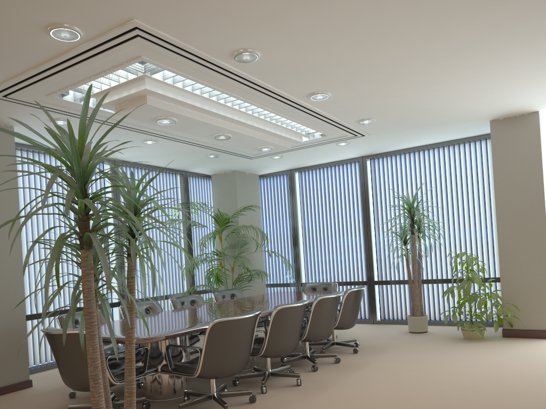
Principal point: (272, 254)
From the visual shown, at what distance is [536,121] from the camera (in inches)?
247

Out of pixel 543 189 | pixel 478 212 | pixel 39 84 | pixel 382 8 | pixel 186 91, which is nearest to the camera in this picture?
pixel 382 8

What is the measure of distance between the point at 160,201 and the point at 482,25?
6058mm

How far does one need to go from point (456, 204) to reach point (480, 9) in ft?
15.3

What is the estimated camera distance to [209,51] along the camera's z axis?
3836 millimetres

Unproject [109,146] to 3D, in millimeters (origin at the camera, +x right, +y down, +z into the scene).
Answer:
(-2316, -1529, 6664)

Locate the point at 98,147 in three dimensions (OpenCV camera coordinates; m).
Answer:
(-0.68, -0.41, 1.82)

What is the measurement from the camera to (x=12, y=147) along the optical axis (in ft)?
17.9

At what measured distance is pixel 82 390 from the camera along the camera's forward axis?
389cm

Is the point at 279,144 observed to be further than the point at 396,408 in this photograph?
Yes

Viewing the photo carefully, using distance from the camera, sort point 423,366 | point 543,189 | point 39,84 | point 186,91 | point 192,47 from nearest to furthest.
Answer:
point 192,47, point 39,84, point 186,91, point 423,366, point 543,189

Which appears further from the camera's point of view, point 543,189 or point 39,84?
point 543,189

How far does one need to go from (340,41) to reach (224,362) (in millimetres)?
2818

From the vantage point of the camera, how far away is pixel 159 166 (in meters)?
8.23

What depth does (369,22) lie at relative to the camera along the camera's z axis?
11.5 ft

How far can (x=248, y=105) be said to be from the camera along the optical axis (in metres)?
5.31

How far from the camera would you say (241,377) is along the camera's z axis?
493cm

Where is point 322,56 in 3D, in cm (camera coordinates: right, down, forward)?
(43, -172, 407)

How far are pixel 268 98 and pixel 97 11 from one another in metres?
2.19

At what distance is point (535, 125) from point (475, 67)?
231cm

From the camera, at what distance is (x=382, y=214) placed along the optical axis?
27.9ft

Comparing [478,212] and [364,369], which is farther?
[478,212]

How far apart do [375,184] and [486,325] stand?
3051 mm
